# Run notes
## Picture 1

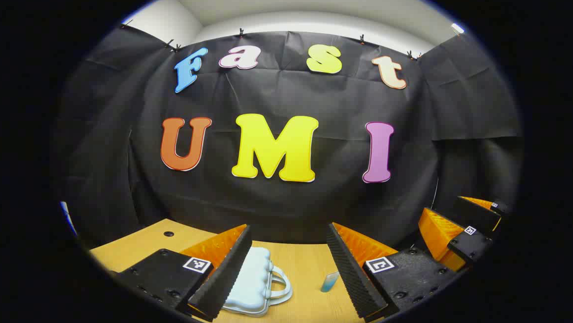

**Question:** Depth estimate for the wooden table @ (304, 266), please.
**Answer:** About 18.4 in.

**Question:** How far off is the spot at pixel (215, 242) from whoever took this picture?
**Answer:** About 3.9 in.

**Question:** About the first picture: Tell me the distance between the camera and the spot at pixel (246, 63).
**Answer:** About 24.9 in.

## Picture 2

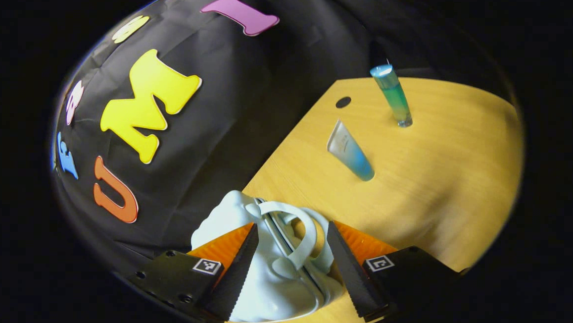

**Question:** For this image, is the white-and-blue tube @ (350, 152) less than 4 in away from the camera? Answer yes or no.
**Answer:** No.

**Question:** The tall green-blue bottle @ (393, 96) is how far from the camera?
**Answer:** About 7.7 in.

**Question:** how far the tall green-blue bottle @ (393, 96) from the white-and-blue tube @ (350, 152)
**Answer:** About 5.6 in.

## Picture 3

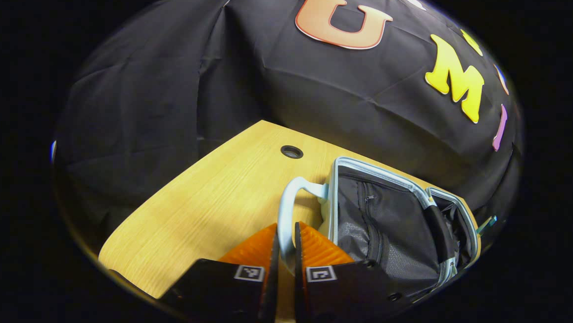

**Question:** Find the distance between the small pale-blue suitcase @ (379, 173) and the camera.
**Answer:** About 10.2 in.

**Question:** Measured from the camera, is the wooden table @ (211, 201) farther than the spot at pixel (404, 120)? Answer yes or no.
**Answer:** No.

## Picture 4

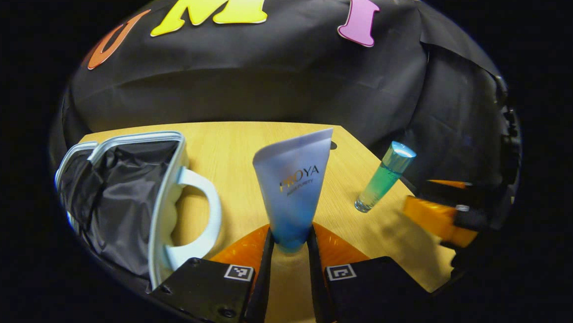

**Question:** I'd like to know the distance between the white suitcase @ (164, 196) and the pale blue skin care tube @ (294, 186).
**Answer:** About 6.1 in.

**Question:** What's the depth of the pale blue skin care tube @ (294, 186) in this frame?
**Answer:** About 3.3 in.

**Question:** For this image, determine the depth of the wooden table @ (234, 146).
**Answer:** About 13.3 in.

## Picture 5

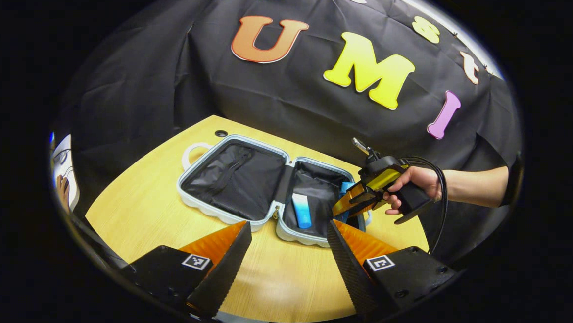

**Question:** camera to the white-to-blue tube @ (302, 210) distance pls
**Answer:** About 14.9 in.

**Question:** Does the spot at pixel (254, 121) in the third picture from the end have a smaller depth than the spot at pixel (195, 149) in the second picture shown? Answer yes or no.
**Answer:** No.

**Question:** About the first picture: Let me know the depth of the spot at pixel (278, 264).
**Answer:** About 18.6 in.

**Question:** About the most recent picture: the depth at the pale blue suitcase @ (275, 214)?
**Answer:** About 12.0 in.

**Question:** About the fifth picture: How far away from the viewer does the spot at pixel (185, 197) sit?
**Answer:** About 10.4 in.

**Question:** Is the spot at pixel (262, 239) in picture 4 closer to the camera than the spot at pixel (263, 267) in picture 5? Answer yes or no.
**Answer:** Yes.

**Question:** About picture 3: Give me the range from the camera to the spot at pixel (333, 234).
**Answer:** About 5.2 in.

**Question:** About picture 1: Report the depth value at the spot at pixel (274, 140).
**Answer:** About 23.9 in.

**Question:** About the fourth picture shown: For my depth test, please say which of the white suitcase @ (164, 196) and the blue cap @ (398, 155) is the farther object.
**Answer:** The blue cap.

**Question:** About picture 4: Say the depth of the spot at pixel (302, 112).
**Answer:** About 18.4 in.

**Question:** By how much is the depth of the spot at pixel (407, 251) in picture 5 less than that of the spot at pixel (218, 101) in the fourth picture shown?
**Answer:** 12.3 in.

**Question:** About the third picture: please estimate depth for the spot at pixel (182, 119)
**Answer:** About 15.9 in.

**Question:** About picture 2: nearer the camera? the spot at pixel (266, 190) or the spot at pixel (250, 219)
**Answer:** The spot at pixel (250, 219).

